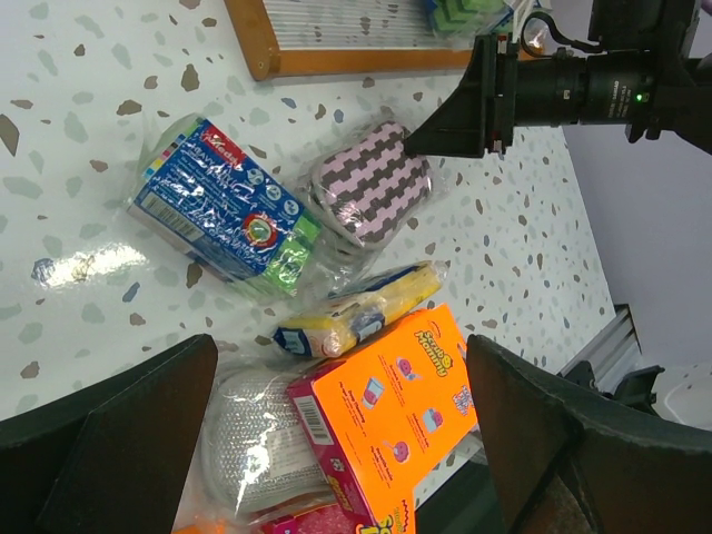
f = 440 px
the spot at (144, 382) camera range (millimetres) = 99
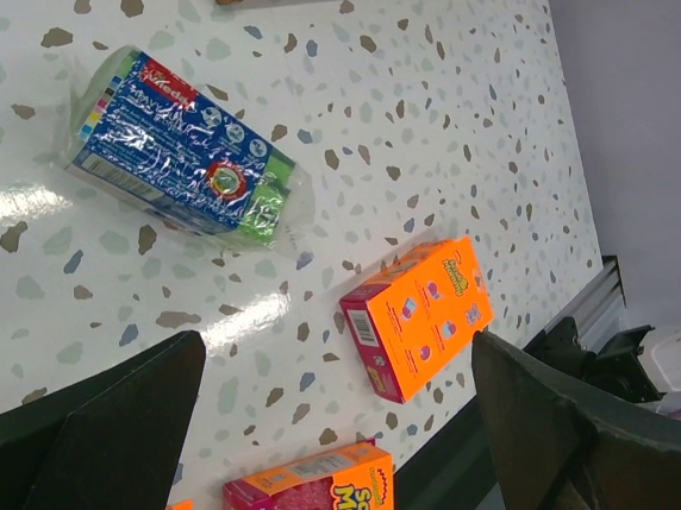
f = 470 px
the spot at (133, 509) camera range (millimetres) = 103
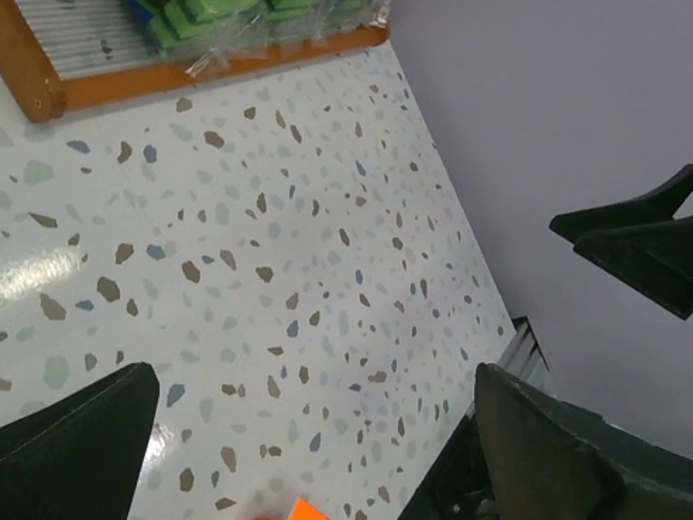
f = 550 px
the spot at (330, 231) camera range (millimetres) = 581
